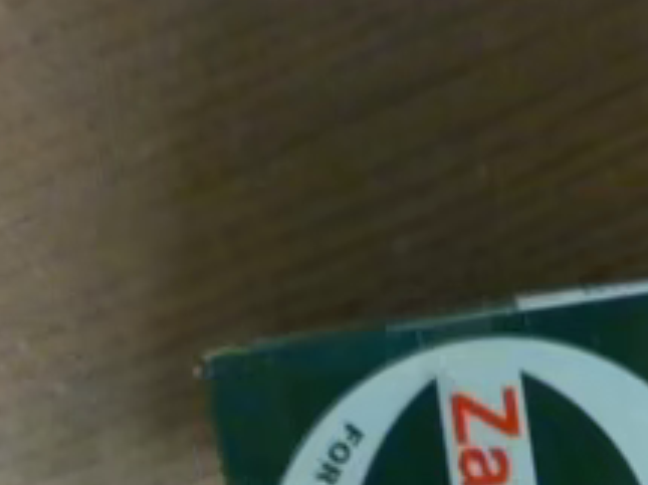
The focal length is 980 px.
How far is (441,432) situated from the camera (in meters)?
0.106

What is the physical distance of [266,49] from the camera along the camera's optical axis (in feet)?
0.470

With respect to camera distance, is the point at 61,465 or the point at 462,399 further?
the point at 61,465

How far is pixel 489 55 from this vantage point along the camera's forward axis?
13.8cm

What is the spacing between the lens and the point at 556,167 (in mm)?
135

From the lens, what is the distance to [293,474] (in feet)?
0.354

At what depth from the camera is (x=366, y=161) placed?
0.458 ft

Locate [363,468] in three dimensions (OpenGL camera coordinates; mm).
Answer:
(4, -25, -107)

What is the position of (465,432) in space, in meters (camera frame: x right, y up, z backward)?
(0.016, -0.021, -0.105)

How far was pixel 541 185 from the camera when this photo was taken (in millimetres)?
135

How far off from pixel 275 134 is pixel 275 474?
53mm

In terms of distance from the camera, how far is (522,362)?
105mm

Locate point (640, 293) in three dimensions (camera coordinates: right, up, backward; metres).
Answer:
(0.035, -0.006, -0.106)

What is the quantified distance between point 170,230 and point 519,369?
6.0 cm

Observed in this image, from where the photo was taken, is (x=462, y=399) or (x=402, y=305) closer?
(x=462, y=399)

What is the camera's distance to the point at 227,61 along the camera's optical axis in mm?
144

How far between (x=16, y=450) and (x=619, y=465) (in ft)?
0.286

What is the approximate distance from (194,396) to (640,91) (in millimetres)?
76

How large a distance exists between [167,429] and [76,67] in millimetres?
53

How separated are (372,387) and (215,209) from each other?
0.046 metres
